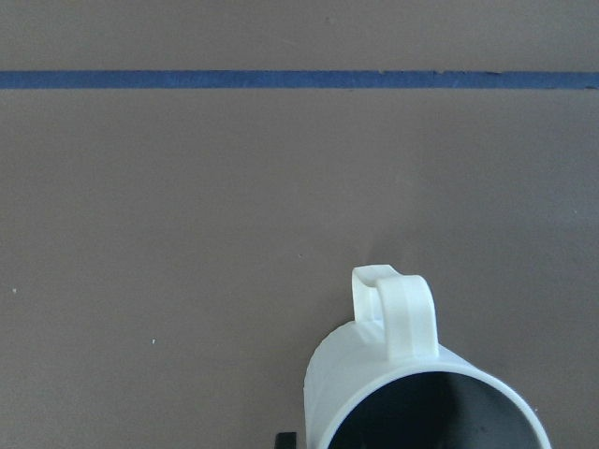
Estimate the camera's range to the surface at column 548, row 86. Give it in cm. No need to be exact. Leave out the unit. 24
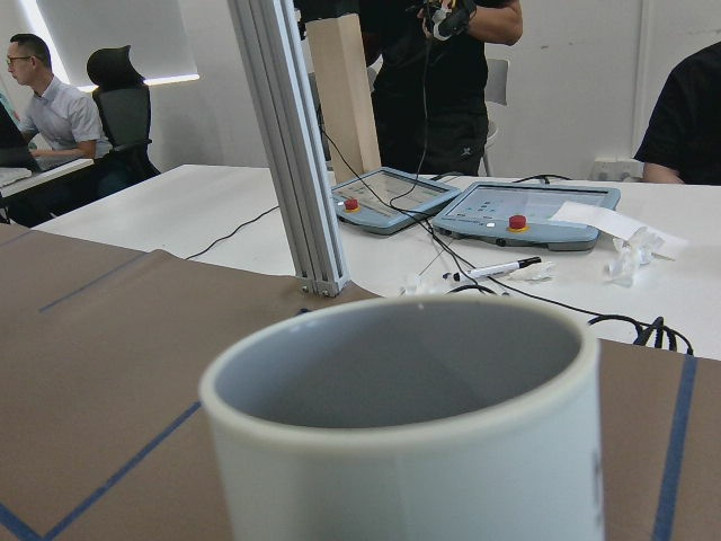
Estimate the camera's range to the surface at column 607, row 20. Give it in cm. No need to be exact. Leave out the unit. 200
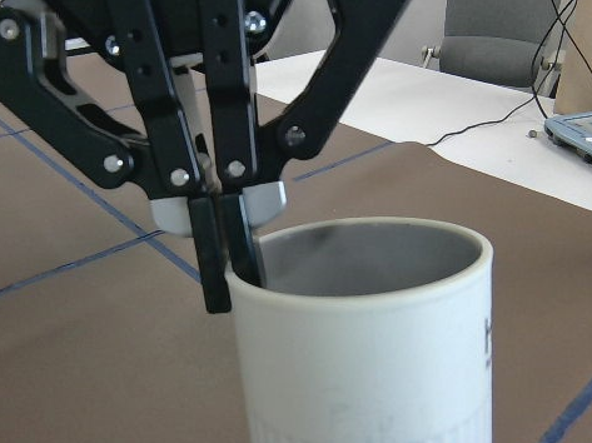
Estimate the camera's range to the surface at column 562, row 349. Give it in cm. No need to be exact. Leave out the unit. 46
